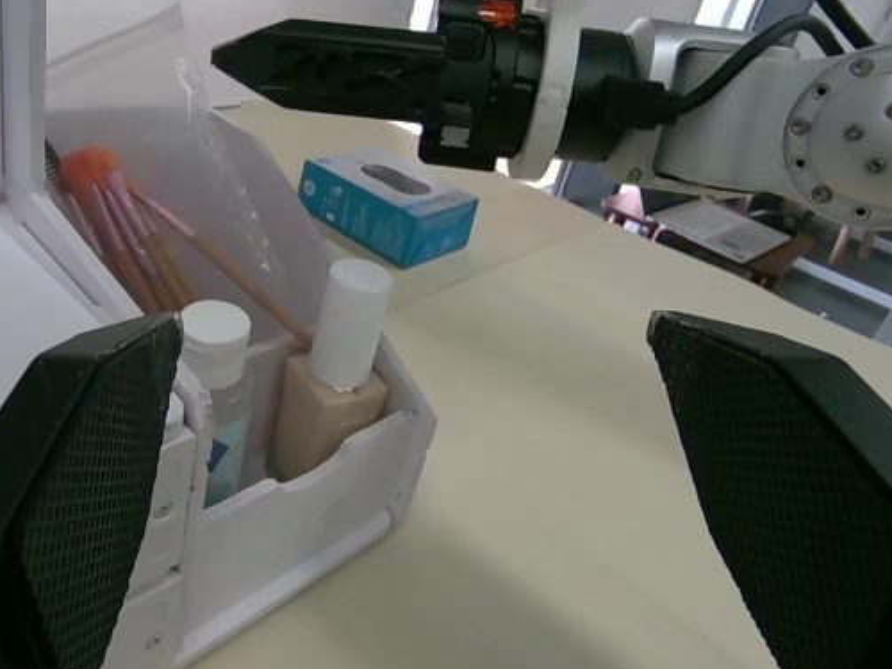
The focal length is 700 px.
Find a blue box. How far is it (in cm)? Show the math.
Pixel: (380, 200)
Edges: (311, 159), (462, 246)
Apparent size = √((462 − 311)² + (246 − 159)²) = 174 px
True size ≈ 14.1 cm
Depth = focal length × true size / apparent size = 700 × 14.1 / 174 = 56.7 cm
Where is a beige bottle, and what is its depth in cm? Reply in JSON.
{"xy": [332, 398], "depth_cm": 26.8}
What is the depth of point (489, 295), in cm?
52.2
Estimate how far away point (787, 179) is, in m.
0.231
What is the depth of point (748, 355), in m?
0.078
